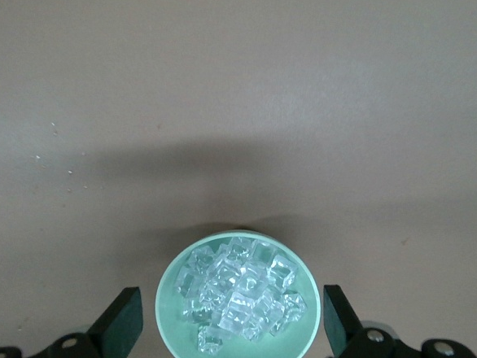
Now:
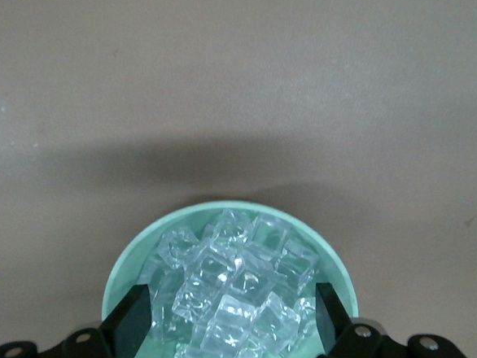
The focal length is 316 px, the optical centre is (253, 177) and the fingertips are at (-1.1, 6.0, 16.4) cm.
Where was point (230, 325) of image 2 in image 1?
[237, 312]
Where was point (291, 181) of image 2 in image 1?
[279, 213]
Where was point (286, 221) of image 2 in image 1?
[274, 244]
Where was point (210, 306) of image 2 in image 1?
[224, 299]
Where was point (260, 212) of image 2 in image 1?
[257, 239]
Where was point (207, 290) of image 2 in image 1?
[222, 289]
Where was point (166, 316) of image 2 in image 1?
[195, 306]
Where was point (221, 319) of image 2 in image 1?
[231, 308]
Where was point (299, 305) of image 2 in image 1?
[283, 299]
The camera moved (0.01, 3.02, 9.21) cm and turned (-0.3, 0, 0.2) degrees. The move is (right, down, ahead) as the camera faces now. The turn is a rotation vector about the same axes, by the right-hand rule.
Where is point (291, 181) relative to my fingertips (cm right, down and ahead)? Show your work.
In image 1: (279, 213)
Lens distortion: small
Without the rotation = (279, 213) rotated by (0.3, 0, -0.2) degrees = (279, 211)
Parallax in y = 211 - 181 = 30 px
Pixels from centre = 211 - 177 = 34 px
Depth = (focal length * move down - pixels from centre * move ahead) / parallax = (316 * 3.02 - 34 * 9.21) / 30 = (954.32 - 313.14) / 30 = 641.18 / 30 = 21.4 cm
Right of the camera = (x - centre x) * depth / focal length = (291 - 253) * 21.4 / 316 = 2.6 cm
Down from the camera = (y - centre y) * depth / focal length = (181 - 177) * 21.4 / 316 = 0.3 cm
Offset = (right, down, depth) - fingertips = (2.6, 0.3, 21.4) - (-1.1, 6.0, 16.4) = (3.7, -5.7, 5.0) cm
Is that point where the fingertips would close? no
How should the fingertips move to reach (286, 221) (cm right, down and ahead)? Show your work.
In image 1: (274, 244)
Lens distortion: small
Without the rotation = (274, 244) rotated by (0.3, 0, -0.2) degrees = (274, 242)
Parallax in y = 242 - 221 = 21 px
Pixels from centre = 242 - 177 = 65 px
Depth = (focal length * move down - pixels from centre * move ahead) / parallax = (316 * 3.02 - 65 * 9.21) / 21 = (954.32 - 598.65) / 21 = 355.67 / 21 = 16.9 cm
Right of the camera = (x - centre x) * depth / focal length = (286 - 253) * 16.9 / 316 = 1.8 cm
Down from the camera = (y - centre y) * depth / focal length = (221 - 177) * 16.9 / 316 = 2.4 cm
Offset = (right, down, depth) - fingertips = (1.8, 2.4, 16.9) - (-1.1, 6.0, 16.4) = (2.9, -3.6, 0.5) cm
Is that point where the fingertips would close? no
